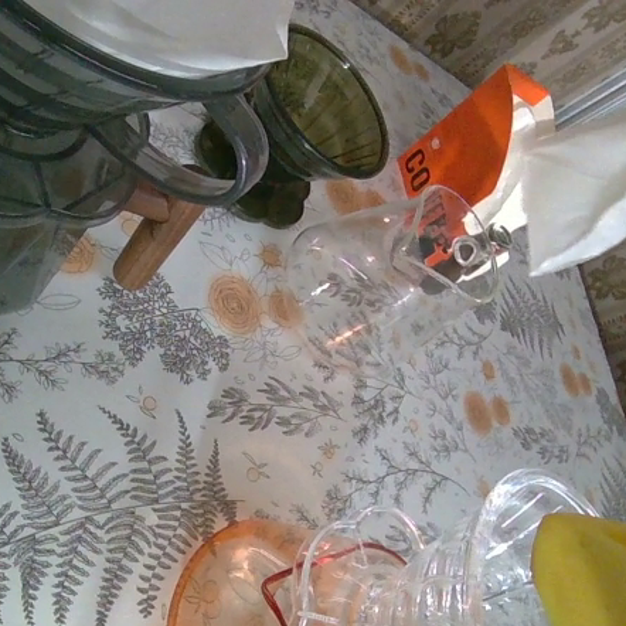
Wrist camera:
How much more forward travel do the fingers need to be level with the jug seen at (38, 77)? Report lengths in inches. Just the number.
2.8
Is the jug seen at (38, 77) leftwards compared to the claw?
Yep.
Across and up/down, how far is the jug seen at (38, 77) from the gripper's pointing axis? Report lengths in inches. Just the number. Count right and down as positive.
(-2.0, -2.8)
